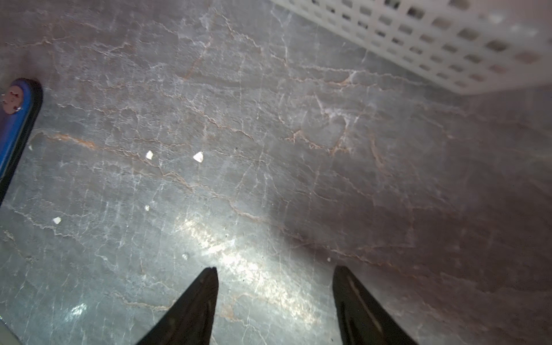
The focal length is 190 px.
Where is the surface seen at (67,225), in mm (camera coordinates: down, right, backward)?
(51, -197, -186)

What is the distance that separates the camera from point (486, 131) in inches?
4.98

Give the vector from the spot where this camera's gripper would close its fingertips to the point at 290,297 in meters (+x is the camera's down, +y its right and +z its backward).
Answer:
(0.038, 0.013, -0.047)

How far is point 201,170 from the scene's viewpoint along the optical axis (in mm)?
163

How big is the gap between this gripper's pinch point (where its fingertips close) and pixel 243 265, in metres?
0.06

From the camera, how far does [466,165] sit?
0.13 m

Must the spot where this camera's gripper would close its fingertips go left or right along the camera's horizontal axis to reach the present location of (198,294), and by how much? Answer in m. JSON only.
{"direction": "left", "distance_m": 0.030}

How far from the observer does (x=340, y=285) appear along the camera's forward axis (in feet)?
0.28

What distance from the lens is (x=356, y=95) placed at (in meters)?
0.14

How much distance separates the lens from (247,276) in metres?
0.15

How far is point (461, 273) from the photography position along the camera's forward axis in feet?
0.41

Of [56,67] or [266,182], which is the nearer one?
[266,182]

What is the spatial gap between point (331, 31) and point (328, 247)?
151mm

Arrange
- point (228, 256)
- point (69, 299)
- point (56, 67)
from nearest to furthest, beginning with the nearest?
point (228, 256) < point (69, 299) < point (56, 67)

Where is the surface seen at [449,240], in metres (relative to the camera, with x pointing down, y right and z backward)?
(0.044, 0.116, -0.126)

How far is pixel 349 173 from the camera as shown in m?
0.14

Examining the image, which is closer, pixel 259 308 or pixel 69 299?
pixel 259 308

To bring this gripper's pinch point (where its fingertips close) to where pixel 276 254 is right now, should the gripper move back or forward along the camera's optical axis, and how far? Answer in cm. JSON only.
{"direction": "forward", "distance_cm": 5.2}

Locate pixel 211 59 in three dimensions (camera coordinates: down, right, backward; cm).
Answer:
(-8.9, -5.3, -16.8)

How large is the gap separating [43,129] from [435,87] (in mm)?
356

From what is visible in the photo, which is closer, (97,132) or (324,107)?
(324,107)

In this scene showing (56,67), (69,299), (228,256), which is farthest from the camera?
(56,67)

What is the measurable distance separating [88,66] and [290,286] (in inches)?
10.65

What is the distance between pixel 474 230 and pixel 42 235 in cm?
36.3

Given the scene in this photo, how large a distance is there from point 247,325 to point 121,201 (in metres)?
0.15

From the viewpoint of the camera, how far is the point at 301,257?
14.3cm

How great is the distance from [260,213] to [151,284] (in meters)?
0.11
